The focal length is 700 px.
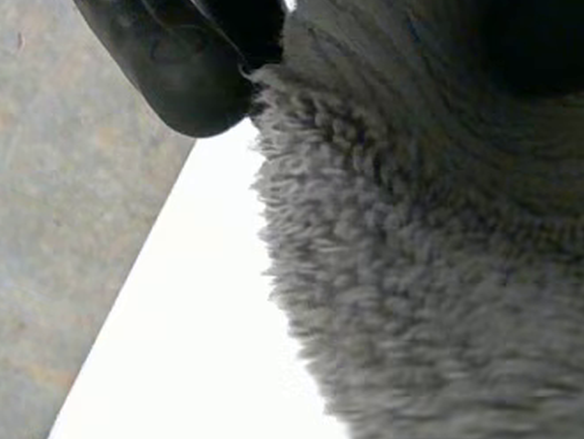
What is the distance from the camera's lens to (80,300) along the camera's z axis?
597 mm

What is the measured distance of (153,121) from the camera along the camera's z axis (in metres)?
0.581

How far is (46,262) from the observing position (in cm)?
58.2

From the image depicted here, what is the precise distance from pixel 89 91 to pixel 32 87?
4.0 centimetres

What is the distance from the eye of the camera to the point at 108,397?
520 millimetres

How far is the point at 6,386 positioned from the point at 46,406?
0.035 m

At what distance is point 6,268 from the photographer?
22.51 inches

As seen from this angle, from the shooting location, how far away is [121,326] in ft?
1.840

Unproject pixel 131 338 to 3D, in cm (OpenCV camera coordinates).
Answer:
(-11.1, 8.4, 52.7)

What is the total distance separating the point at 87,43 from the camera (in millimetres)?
551

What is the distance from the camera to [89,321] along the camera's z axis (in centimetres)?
60.3

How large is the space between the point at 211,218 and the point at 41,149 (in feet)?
0.512

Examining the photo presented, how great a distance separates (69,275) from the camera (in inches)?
23.22

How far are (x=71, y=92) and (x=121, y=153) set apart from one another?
0.060m

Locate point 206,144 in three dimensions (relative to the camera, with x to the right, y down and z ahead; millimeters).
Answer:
(-68, -62, 573)

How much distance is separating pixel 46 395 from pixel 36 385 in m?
0.012

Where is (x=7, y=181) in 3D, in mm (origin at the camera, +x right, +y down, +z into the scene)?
(-211, -30, 556)

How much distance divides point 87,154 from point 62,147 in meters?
0.019
